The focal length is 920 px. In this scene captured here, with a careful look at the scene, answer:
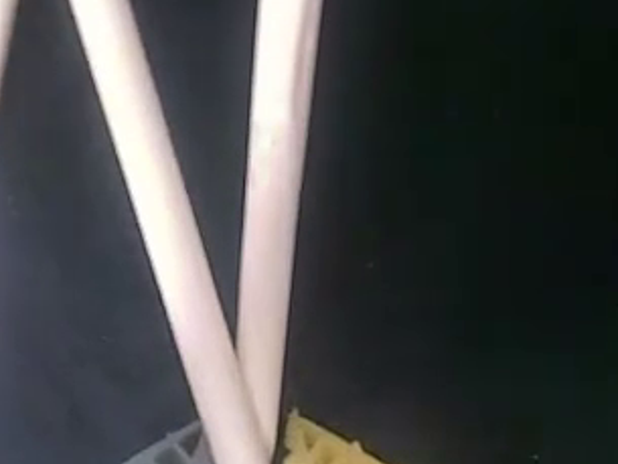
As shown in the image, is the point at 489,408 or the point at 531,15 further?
the point at 489,408

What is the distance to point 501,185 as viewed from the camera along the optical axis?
0.505 feet

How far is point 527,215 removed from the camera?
6.14 inches

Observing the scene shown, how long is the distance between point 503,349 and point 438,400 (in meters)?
0.01

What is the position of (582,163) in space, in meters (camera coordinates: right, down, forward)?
(0.045, -0.011, 0.153)

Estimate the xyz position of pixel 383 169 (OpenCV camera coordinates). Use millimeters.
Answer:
(12, -10, 152)

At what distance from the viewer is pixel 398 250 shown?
15.7cm

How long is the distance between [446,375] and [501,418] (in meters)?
0.01

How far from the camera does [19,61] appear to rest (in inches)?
5.64

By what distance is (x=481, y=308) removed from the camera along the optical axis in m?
0.16

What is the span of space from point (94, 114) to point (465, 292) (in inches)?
2.71

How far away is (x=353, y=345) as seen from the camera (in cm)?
16.5

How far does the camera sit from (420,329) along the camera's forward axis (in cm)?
16.4

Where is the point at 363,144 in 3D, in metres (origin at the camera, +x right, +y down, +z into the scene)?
(0.009, -0.014, 0.150)

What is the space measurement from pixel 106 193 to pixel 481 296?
67 mm

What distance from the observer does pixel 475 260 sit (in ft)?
0.52

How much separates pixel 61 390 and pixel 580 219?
9.6cm

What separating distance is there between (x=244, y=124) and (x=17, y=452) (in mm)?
76

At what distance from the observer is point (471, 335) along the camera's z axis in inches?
6.47
